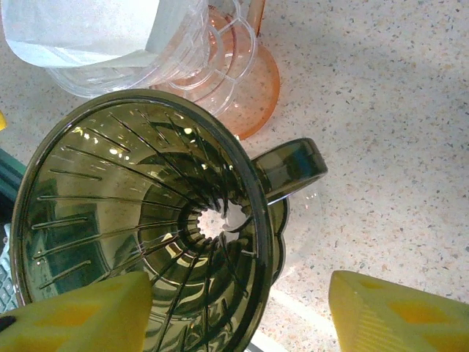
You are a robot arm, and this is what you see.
1. Which edge of the image, left or right, is the white coffee filter at x=81, y=30 closer to than the gripper is?
1: left 2: right
1: left
2. Gripper's leading side when heading for the white coffee filter at x=81, y=30, camera view: left or right?
1: left 2: right
1: left
